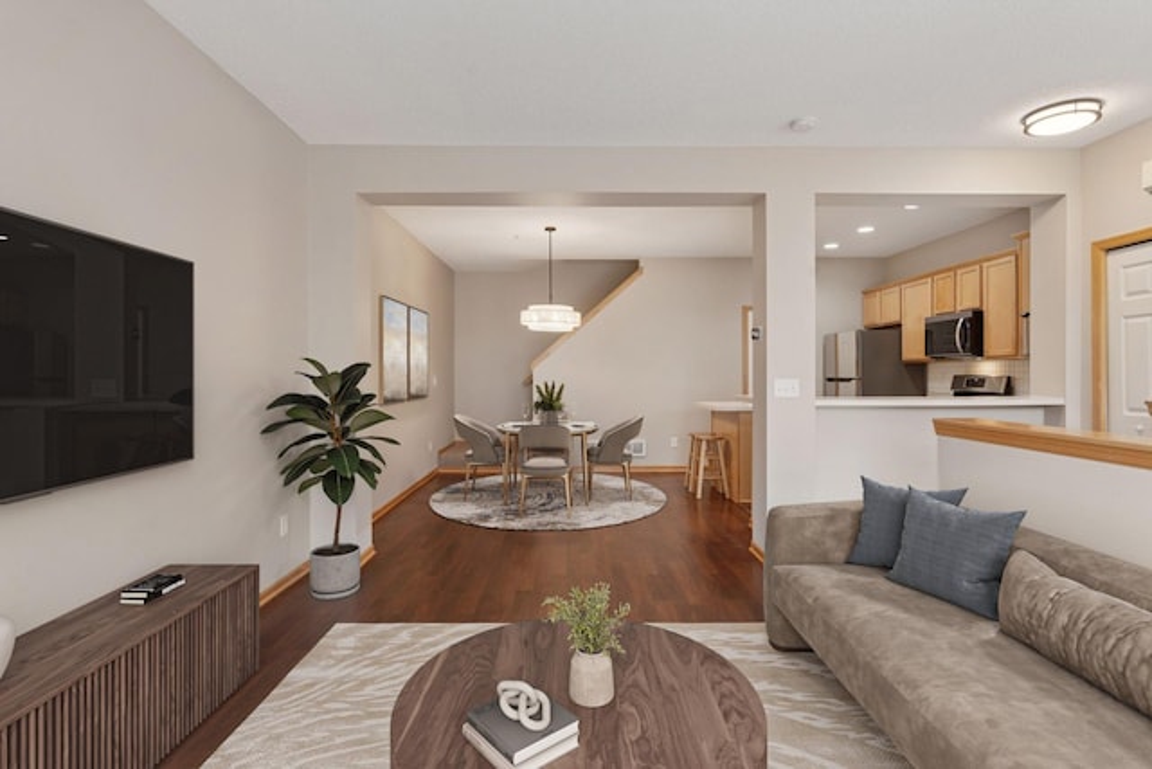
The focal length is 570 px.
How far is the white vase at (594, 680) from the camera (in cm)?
144.7
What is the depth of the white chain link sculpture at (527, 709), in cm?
133.6
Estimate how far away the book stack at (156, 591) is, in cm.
206.4
